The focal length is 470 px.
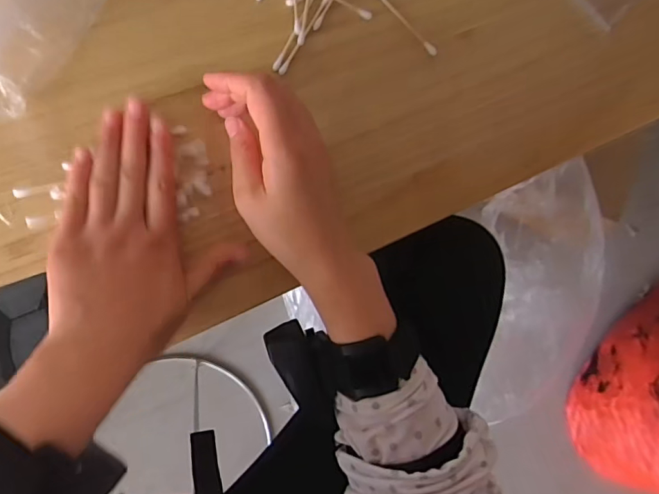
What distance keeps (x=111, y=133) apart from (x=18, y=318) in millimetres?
137

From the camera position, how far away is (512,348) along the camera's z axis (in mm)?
789

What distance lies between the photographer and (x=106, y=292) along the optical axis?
268mm

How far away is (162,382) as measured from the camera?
31.60 inches

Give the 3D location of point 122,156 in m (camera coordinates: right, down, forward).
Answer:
(-0.135, -0.059, 0.290)

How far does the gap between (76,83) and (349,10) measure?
0.201 m

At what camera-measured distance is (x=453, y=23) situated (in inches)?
14.68

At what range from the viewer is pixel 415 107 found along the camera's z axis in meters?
0.372

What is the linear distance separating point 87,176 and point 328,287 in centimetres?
16.9

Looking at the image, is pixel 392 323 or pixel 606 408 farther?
pixel 606 408

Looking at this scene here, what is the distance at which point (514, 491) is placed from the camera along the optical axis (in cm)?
103.6

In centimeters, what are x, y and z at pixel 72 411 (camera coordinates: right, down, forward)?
(-13.2, 8.5, 23.3)

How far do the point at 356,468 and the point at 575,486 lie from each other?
987 millimetres

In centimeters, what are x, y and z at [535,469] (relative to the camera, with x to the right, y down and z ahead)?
(42.0, 45.9, 106.9)

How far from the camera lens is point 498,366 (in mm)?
784

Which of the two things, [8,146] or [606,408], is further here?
[606,408]

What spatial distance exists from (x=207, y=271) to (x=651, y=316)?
0.832 metres

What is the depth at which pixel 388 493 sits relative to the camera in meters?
0.301

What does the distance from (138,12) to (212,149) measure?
0.347 feet

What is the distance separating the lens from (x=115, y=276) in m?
0.273

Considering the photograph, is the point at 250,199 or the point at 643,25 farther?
the point at 643,25

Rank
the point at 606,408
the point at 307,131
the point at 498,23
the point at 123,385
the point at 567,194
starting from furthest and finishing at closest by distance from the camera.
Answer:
the point at 606,408
the point at 567,194
the point at 498,23
the point at 307,131
the point at 123,385

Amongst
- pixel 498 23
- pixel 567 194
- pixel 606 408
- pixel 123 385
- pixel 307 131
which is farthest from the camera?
pixel 606 408
